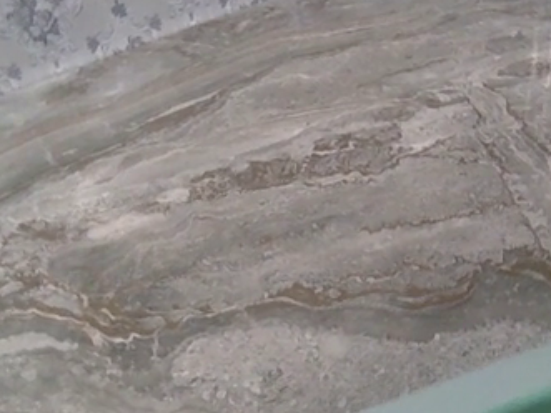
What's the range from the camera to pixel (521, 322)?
Approximately 24.7 cm.
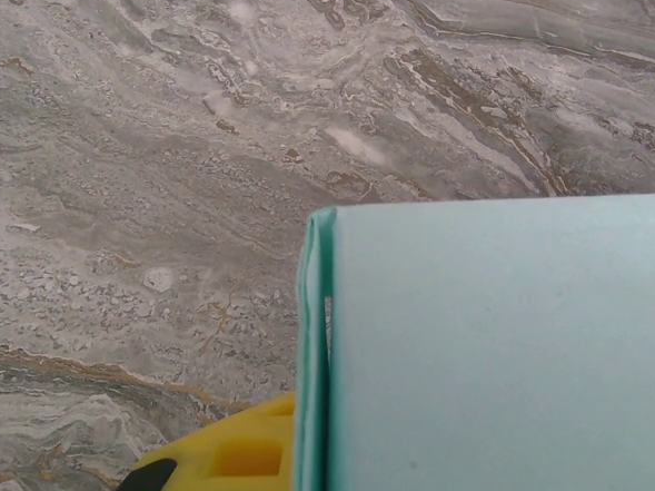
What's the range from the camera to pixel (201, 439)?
Approximately 6.8 cm.
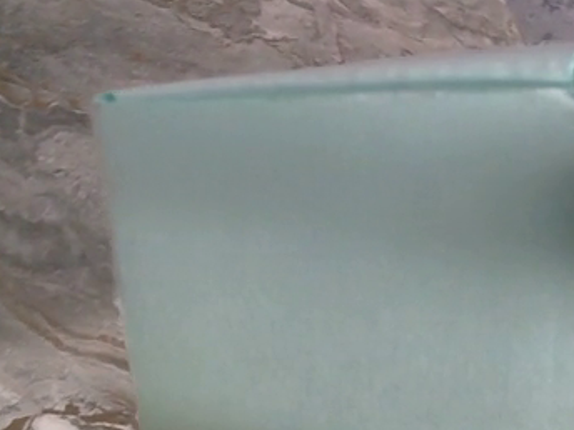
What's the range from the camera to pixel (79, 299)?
Approximately 27.2 cm.
